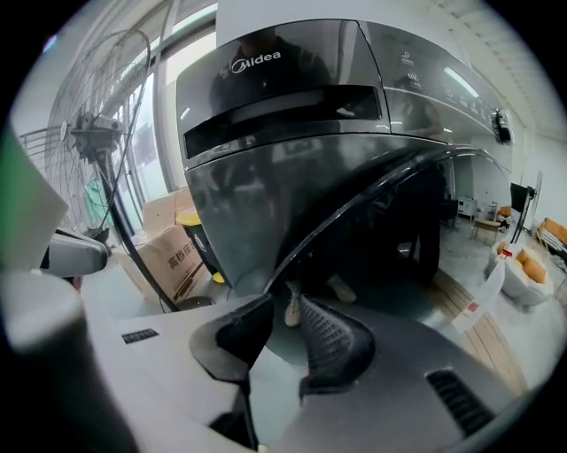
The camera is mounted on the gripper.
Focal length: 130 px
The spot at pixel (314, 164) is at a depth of 9.6 cm.
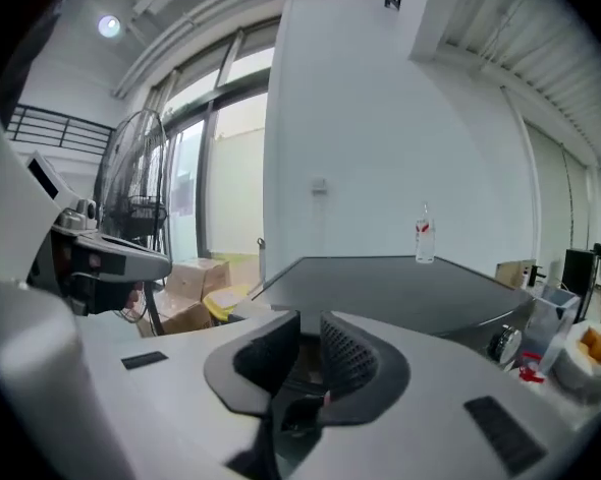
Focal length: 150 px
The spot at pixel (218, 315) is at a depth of 79.0 cm.
